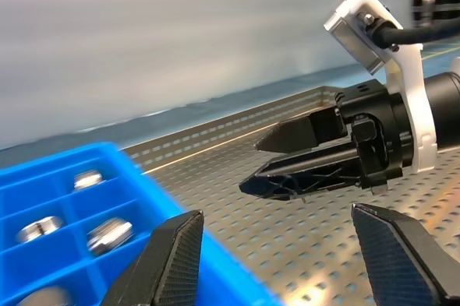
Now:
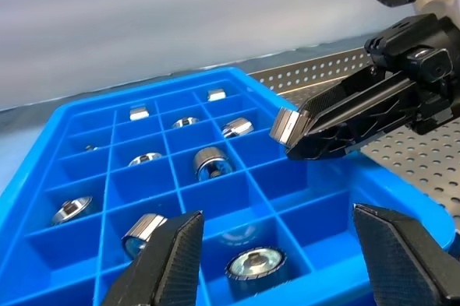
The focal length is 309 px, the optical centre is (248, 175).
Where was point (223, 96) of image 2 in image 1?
[96, 181]
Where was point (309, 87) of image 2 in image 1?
[201, 149]
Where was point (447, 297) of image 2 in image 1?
on the gripper
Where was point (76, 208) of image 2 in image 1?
out of view
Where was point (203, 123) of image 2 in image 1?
[61, 235]
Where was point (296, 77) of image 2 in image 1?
[186, 139]
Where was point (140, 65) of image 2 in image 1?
out of view
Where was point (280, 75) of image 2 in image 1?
[168, 139]
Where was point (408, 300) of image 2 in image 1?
on the gripper
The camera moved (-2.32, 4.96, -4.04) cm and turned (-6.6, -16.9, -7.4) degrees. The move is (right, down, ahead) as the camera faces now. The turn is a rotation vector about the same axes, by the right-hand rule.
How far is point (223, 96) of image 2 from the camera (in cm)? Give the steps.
Match in image 1: (96, 181)
Lens distortion: small
With the camera's turn undone = (96, 181) rotated by (6.6, 16.9, 7.4) degrees = (199, 134)
Disparity in y = 134 - 96 = 38 px
Pixels from centre = 134 - 175 = -41 px
Depth = (focal length * move down - pixels from centre * move ahead) / disparity = (309 * 4.96 - (-41) * (-4.04)) / 38 = (1532.64 - 165.64) / 38 = 1367 / 38 = 36.0 cm
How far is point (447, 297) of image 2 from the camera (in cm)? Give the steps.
Match in image 1: it moves with the camera, so can't triangulate
Depth ~ 6.0 cm
